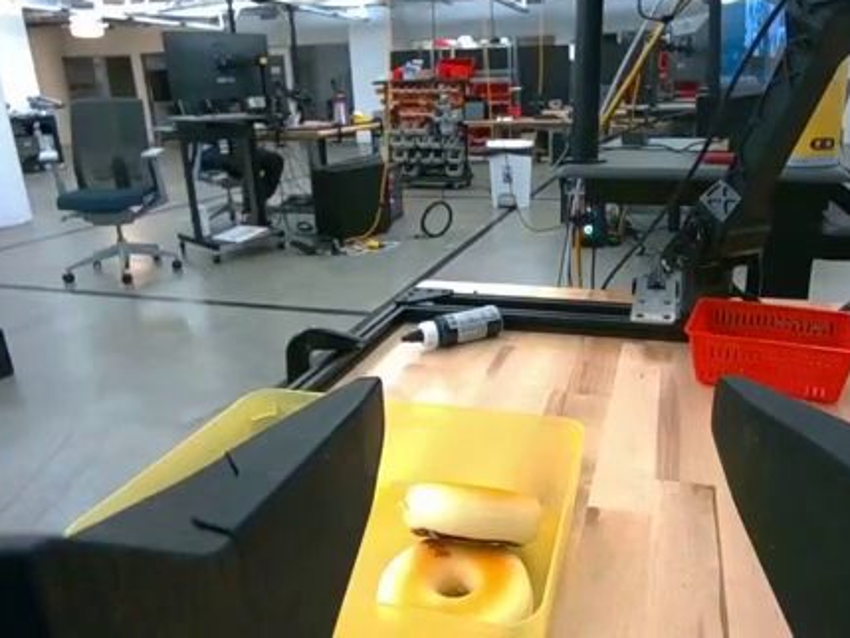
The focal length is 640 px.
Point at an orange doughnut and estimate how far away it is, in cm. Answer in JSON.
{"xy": [464, 579], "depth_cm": 34.4}
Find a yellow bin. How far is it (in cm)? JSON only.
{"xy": [510, 450], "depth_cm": 45.2}
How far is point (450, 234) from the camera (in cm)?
480.1
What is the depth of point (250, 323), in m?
3.27
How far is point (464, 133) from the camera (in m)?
5.42
